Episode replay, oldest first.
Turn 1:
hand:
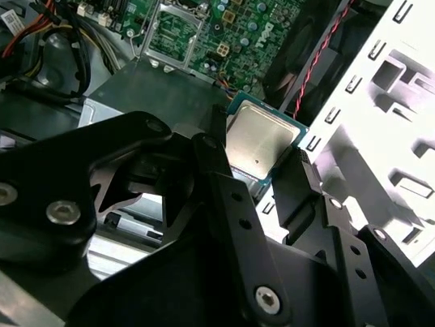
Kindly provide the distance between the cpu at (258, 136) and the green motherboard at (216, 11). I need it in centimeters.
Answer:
21.5 centimetres.
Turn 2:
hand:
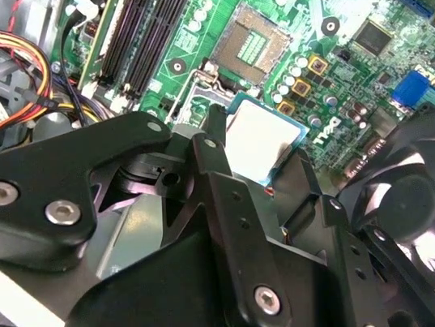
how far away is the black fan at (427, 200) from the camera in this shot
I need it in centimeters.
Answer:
14.8 centimetres.
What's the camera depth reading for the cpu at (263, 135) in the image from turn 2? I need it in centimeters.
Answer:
14.7 centimetres.
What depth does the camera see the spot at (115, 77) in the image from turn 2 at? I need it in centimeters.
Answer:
22.7 centimetres.
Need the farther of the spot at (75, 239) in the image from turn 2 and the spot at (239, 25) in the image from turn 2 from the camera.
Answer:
The spot at (239, 25) in the image from turn 2.
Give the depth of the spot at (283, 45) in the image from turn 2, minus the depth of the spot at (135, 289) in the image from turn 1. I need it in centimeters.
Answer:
15.0 centimetres.
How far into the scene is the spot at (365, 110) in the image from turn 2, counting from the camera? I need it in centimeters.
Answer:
22.3 centimetres.
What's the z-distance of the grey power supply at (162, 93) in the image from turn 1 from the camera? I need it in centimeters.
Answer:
27.6 centimetres.
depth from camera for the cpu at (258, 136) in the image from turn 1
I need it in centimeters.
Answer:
14.7 centimetres.
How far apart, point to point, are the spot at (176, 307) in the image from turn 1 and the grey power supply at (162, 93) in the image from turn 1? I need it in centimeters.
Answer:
23.4 centimetres.
